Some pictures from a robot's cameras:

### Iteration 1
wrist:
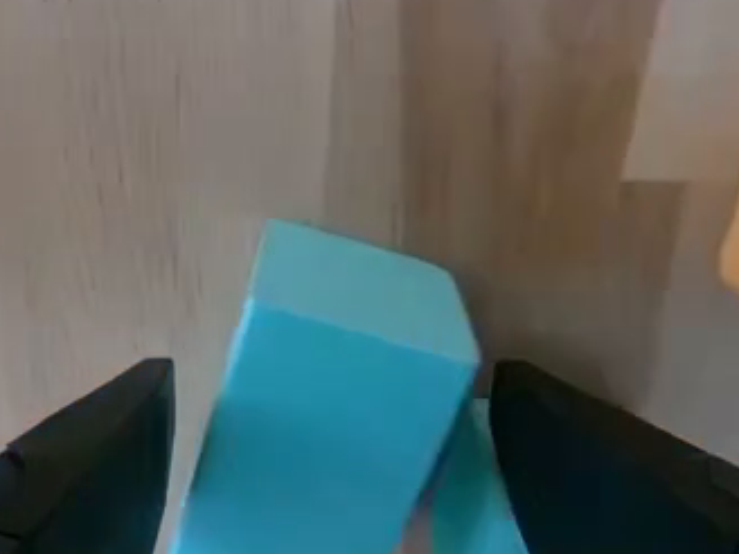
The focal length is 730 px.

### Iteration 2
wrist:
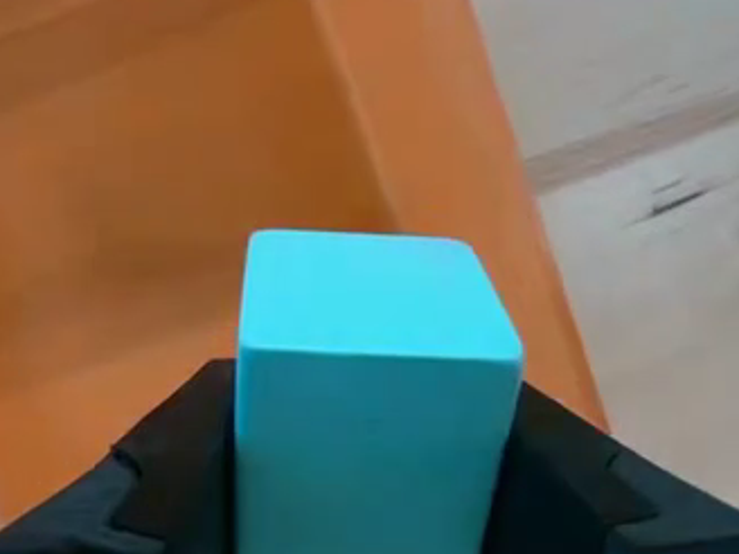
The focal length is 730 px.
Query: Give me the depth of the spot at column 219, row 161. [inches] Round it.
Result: approximately 6 inches
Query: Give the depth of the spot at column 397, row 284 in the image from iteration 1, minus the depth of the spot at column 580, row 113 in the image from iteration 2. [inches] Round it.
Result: -2 inches
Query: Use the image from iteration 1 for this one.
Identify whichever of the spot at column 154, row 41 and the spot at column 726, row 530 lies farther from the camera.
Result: the spot at column 154, row 41
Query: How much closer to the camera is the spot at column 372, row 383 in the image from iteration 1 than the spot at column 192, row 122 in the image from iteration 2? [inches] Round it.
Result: 2 inches
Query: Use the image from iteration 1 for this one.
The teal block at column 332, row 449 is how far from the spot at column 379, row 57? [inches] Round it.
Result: approximately 2 inches
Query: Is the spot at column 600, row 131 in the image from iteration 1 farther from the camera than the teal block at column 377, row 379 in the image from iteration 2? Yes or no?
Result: yes
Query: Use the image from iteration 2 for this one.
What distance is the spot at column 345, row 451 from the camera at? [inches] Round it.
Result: approximately 3 inches
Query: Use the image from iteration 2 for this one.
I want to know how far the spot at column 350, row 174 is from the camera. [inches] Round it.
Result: approximately 6 inches
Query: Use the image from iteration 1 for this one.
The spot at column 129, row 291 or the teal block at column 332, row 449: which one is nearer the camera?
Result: the teal block at column 332, row 449
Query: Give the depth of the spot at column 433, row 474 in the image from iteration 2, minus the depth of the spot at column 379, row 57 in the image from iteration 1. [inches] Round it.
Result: -1 inch
